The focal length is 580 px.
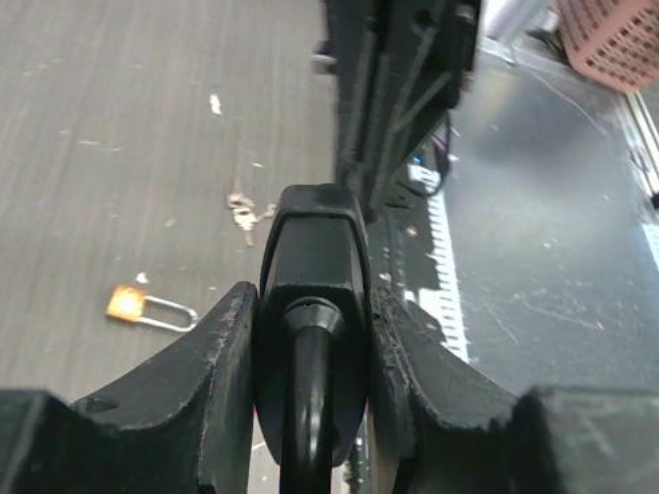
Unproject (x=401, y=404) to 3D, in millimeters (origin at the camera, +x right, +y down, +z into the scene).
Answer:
(10, 22, 81)

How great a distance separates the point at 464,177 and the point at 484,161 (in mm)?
52

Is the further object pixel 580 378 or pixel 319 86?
pixel 319 86

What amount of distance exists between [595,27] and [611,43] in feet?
0.13

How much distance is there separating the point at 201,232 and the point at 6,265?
0.17 meters

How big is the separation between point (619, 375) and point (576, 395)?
71.9 centimetres

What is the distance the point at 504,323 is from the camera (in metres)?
0.64

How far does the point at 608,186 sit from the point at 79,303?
2.404ft

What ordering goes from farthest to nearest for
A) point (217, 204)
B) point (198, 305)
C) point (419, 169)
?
1. point (419, 169)
2. point (217, 204)
3. point (198, 305)

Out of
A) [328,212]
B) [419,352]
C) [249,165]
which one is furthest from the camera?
[249,165]

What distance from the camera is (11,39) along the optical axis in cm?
58.0

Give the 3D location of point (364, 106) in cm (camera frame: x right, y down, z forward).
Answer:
(1.4, -5.7, 23.5)

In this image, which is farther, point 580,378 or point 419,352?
point 580,378

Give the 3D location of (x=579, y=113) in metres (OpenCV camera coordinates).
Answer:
(0.396, -0.213, 0.922)

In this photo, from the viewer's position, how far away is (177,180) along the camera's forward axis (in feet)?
1.88

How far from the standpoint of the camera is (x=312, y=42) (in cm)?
76.6

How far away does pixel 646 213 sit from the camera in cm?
85.3

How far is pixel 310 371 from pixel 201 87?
1.964 feet

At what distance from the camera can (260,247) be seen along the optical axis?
22.48 inches

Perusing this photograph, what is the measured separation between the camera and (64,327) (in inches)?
18.13

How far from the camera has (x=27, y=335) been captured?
1.466ft

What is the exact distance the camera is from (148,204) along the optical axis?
0.55m

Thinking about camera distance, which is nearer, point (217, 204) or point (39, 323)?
point (39, 323)
